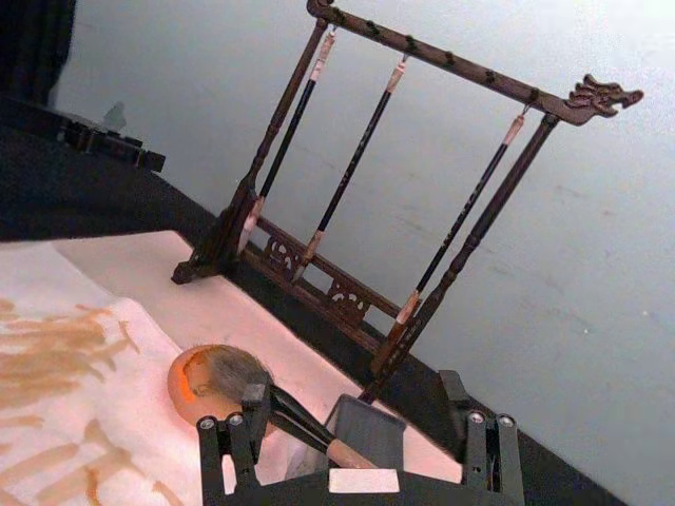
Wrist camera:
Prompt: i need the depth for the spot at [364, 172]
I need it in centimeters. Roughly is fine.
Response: roughly 60cm

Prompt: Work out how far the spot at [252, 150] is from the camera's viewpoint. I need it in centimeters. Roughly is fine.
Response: roughly 69cm

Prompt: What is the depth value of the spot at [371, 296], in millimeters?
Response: roughly 436mm

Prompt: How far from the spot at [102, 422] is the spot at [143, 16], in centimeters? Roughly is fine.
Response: roughly 76cm

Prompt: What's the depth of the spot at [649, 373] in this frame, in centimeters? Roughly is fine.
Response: roughly 47cm

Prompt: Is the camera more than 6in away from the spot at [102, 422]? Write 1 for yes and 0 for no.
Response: 1

